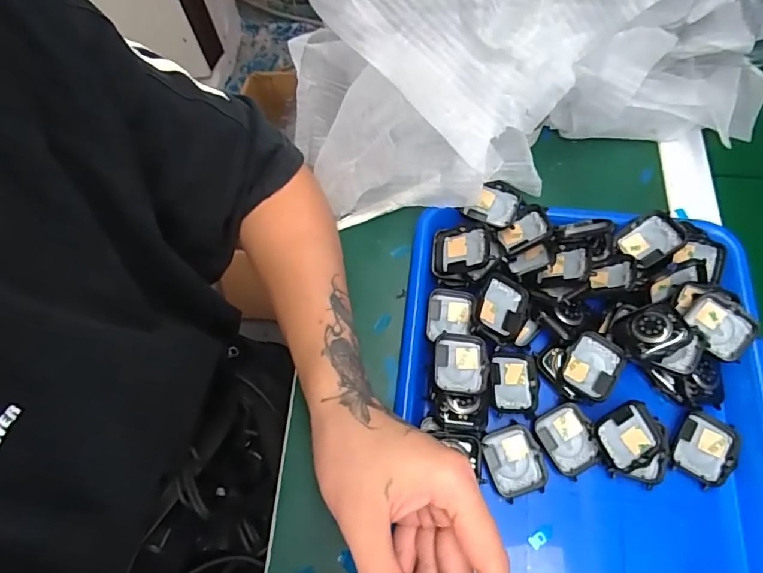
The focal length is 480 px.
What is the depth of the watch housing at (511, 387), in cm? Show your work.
Opposite edges: (513, 353), (513, 413)
Real size ≈ 4.3 cm
Apparent size = 413 − 353 = 60 px
Distance from the camera = focal length × real size ÷ apparent size = 480 × 4.3 ÷ 60 = 34.4 cm
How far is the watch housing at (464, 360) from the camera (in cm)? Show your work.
Opposite edges: (460, 335), (460, 395)
Real size ≈ 4.3 cm
Apparent size = 395 − 335 = 60 px
Distance from the camera = focal length × real size ÷ apparent size = 480 × 4.3 ÷ 60 = 34.4 cm
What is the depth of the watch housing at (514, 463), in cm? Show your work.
Opposite edges: (502, 428), (527, 493)
Real size ≈ 4.8 cm
Apparent size = √((527 − 502)² + (493 − 428)²) = 70 px
Distance from the camera = focal length × real size ÷ apparent size = 480 × 4.8 ÷ 70 = 32.9 cm
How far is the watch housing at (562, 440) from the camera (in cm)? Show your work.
Opposite edges: (549, 410), (587, 468)
Real size ≈ 4.8 cm
Apparent size = √((587 − 549)² + (468 − 410)²) = 69 px
Distance from the camera = focal length × real size ÷ apparent size = 480 × 4.8 ÷ 69 = 33.4 cm
